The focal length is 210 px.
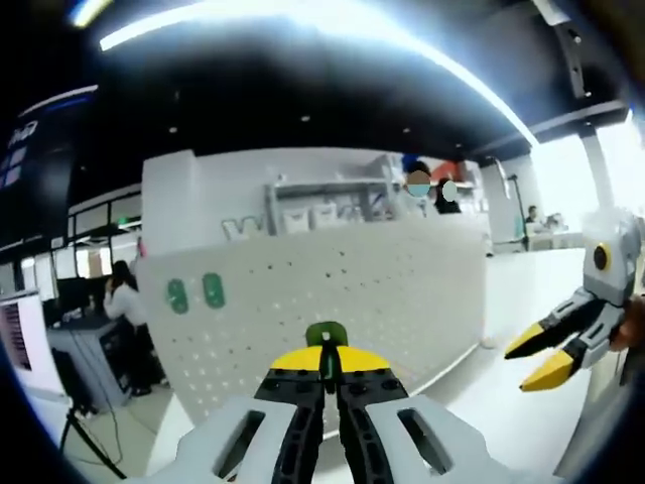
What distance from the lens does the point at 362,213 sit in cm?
318.2

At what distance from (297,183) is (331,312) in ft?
6.857

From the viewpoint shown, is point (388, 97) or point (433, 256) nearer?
point (433, 256)

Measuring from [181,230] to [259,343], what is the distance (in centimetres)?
247.6

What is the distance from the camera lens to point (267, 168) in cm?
262.9

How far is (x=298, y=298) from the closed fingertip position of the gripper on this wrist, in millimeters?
159

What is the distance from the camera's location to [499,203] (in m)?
3.705

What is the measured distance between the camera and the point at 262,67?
139.9 centimetres

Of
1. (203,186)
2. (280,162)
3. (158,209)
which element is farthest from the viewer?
(280,162)

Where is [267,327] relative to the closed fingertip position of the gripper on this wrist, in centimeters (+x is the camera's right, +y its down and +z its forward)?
(-7.4, 5.6, 13.6)

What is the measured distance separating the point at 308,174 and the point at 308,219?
0.960 metres

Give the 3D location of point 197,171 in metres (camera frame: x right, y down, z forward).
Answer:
(-1.684, -0.966, 2.305)

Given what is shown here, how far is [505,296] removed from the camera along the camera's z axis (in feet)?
2.191

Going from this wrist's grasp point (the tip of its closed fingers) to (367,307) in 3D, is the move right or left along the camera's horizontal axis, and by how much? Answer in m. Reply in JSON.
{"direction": "right", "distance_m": 0.066}

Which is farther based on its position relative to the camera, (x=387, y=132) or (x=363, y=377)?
(x=387, y=132)

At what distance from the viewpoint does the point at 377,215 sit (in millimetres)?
3118

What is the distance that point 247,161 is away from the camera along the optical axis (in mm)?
2565

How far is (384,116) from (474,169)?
3.101 metres

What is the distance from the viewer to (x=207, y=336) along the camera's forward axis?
229mm

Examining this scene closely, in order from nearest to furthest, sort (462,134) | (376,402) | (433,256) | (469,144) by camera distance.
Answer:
(376,402)
(433,256)
(462,134)
(469,144)

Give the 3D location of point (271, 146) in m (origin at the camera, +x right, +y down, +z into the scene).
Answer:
(-0.750, -1.364, 2.653)

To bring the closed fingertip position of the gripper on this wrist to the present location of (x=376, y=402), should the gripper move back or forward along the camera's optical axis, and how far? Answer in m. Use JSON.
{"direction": "back", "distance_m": 0.071}

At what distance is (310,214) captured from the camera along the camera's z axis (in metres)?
2.231

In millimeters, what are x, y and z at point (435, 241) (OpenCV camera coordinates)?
(215, -9, 381)

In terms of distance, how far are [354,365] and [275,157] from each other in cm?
299.2

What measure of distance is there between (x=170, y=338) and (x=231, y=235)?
2473mm
